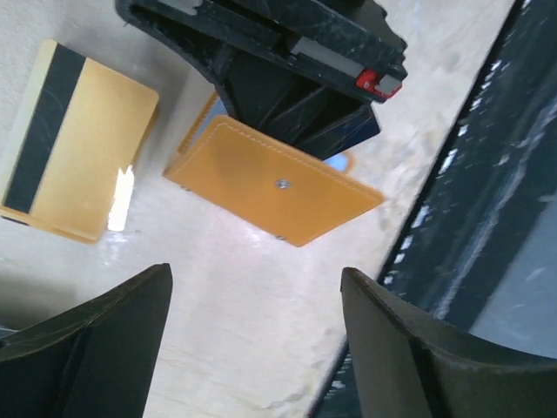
the point at column 117, row 392 depth: 0.10m
distance between the point at column 224, row 68 and the point at column 390, row 341: 0.10m
depth reading for the point at column 279, row 190: 0.18m
